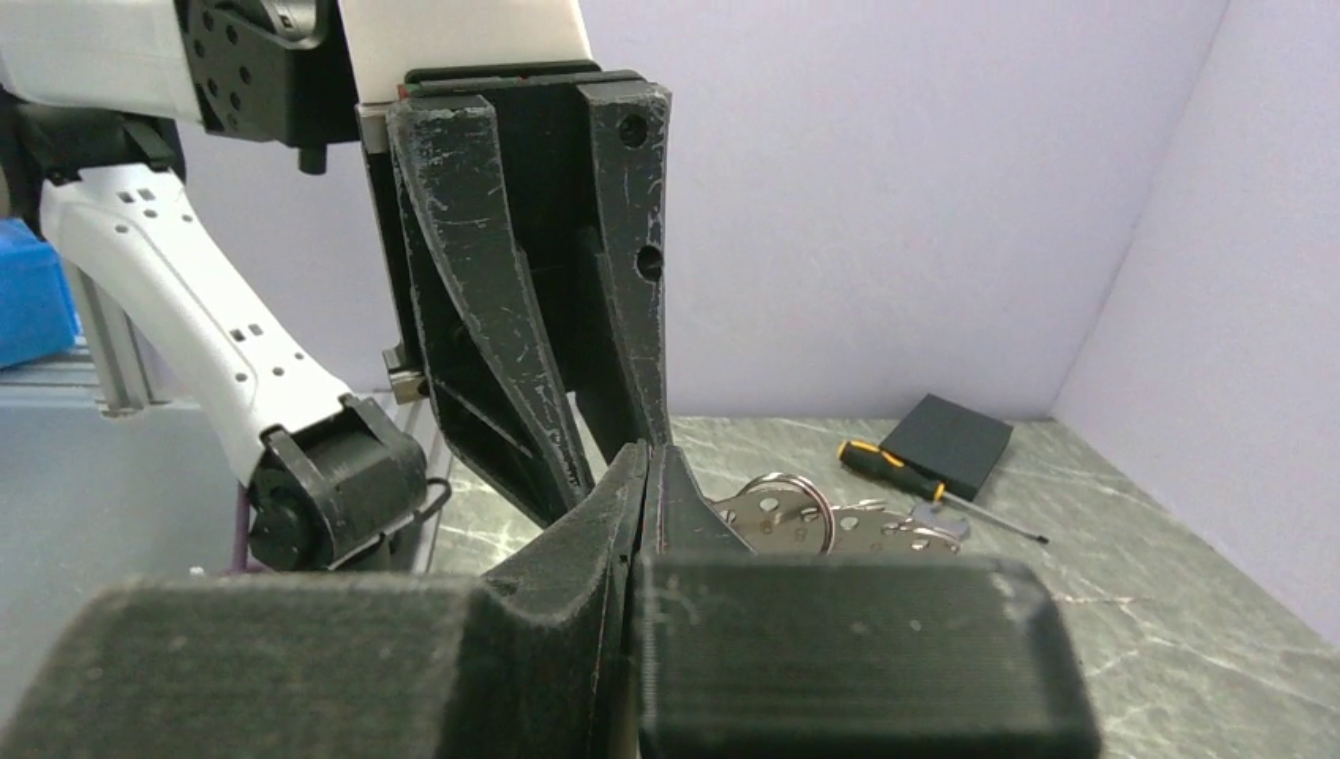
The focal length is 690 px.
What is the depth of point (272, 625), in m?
0.032
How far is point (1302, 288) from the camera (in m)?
0.579
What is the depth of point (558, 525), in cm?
9.7
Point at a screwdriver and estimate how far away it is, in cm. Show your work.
Location: (863, 457)
Endpoints: (841, 447), (1005, 529)
Span in pixels = √((1005 − 841)² + (529 − 447)²) = 183 px
True span ≈ 16.5 cm
Depth = focal length × true span / span in pixels = 690 × 16.5 / 183 = 62.2 cm
